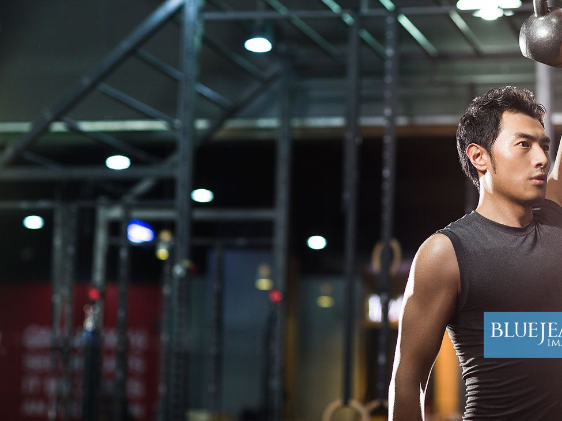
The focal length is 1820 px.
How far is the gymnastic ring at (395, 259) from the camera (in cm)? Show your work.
Edges: (393, 238), (393, 275)
Real span ≈ 19.4 cm
Span in pixels = 275 − 238 = 37 px
Depth = focal length × real span ÷ span in pixels = 1820 × 19.4 ÷ 37 = 954.3 cm
